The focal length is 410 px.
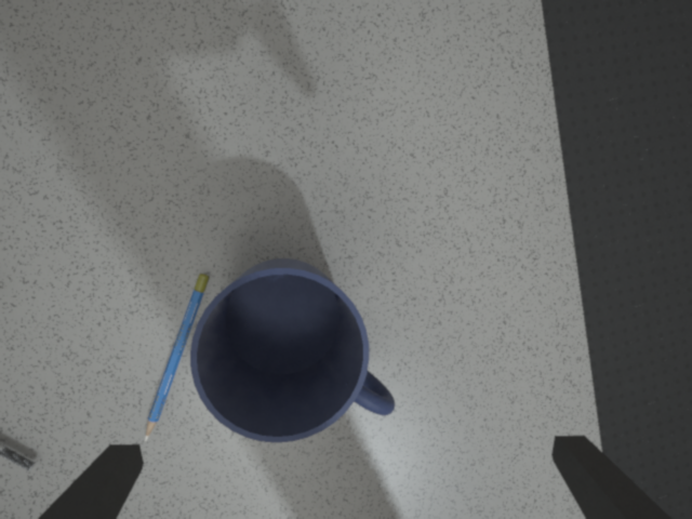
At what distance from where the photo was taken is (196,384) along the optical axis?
193 mm

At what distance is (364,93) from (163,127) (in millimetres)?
142

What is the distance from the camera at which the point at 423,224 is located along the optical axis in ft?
1.002

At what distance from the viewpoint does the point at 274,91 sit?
11.20 inches

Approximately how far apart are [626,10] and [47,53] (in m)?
1.326

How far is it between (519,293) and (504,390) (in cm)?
7.8

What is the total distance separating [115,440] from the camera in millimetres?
281

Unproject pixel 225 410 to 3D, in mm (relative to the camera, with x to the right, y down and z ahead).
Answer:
(-60, 75, 203)

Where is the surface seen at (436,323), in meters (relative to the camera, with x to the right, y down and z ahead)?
(0.069, 0.049, 0.311)

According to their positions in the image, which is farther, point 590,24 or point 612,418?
point 612,418

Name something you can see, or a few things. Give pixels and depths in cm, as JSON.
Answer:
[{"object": "bolt", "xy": [16, 457], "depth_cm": 26.4}, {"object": "mug", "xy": [283, 355], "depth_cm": 29.1}, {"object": "pencil", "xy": [176, 351], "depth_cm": 27.7}]

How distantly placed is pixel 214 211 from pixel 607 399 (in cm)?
122.8

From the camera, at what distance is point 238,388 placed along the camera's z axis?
237 mm

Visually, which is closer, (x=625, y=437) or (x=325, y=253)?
(x=325, y=253)

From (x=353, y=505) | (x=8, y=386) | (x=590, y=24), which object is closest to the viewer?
(x=8, y=386)

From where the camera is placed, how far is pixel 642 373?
1.123 meters

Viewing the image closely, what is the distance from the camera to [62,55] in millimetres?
264

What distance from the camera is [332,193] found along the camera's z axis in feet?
0.965
